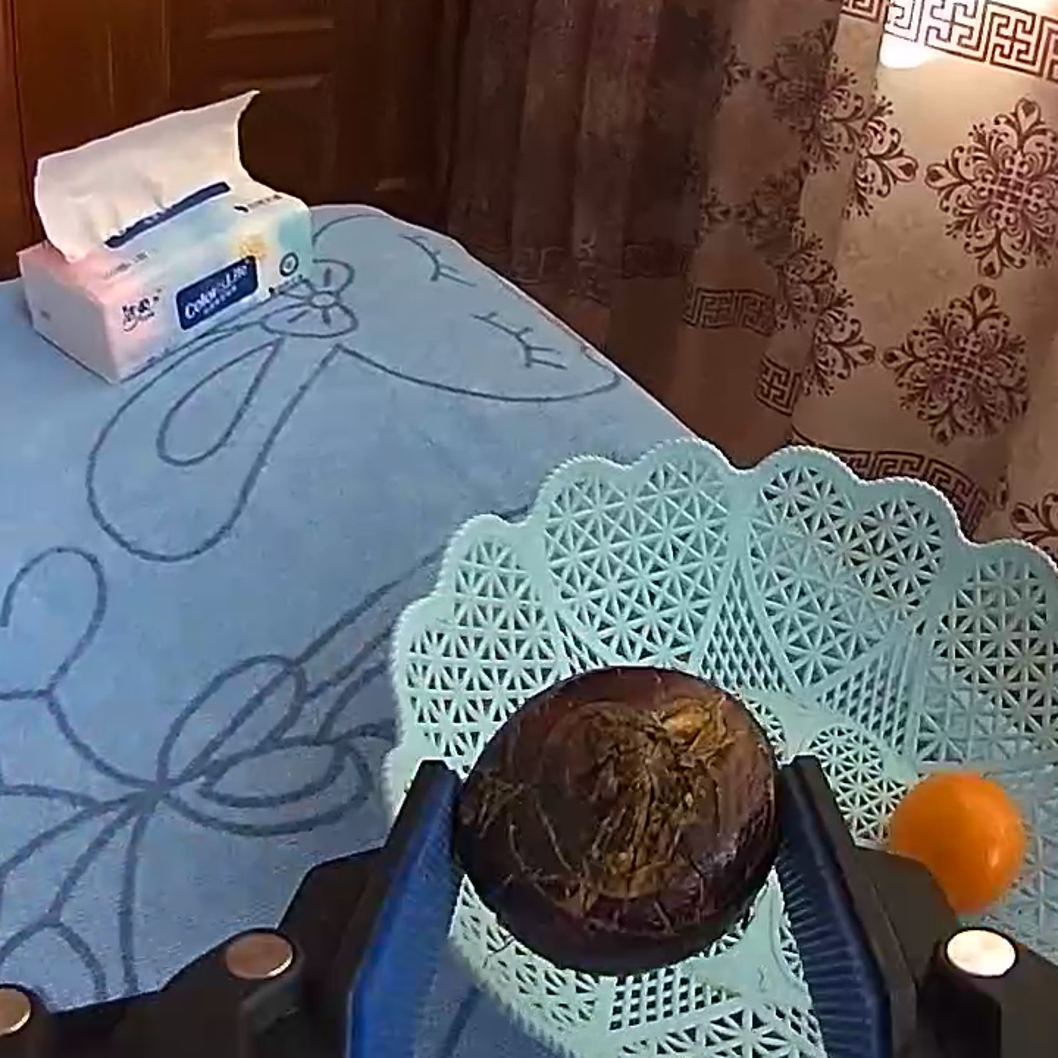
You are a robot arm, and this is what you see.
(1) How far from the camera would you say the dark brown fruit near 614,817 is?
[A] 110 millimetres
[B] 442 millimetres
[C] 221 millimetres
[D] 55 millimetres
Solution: [A] 110 millimetres
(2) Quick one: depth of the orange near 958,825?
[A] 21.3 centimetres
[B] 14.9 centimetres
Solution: [A] 21.3 centimetres
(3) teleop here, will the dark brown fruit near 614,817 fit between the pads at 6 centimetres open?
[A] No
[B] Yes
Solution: [B] Yes
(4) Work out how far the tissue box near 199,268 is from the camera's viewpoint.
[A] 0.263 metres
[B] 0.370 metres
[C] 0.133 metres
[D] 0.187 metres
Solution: [B] 0.370 metres
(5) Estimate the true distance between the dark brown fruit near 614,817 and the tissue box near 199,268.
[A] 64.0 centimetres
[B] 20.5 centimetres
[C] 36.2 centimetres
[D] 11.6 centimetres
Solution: [C] 36.2 centimetres
